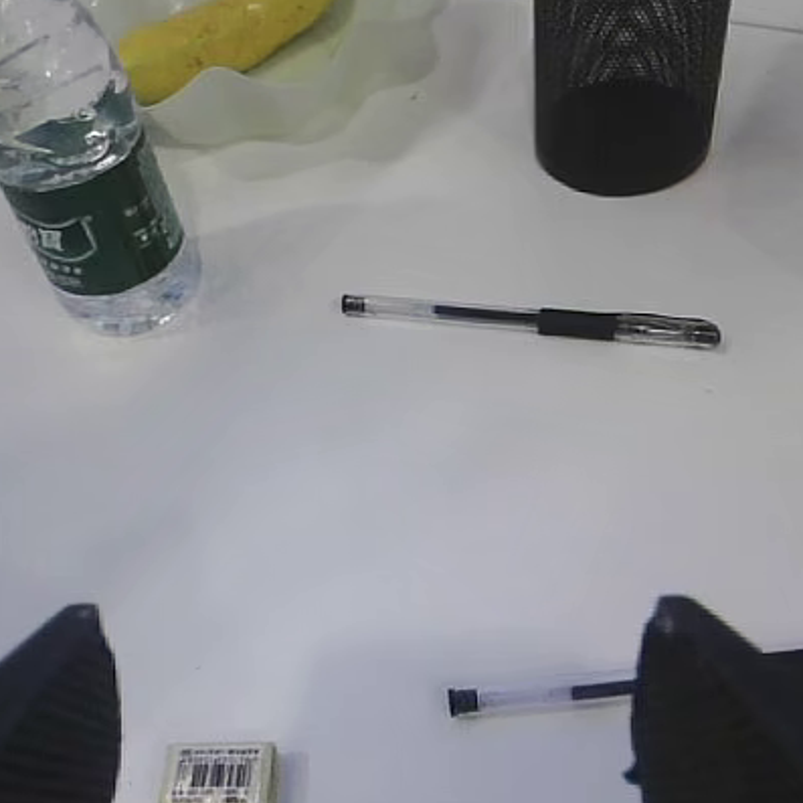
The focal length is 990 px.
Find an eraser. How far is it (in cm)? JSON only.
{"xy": [221, 781], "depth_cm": 28.7}
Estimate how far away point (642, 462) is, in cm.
35.3
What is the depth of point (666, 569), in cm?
32.5
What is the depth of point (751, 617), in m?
0.310
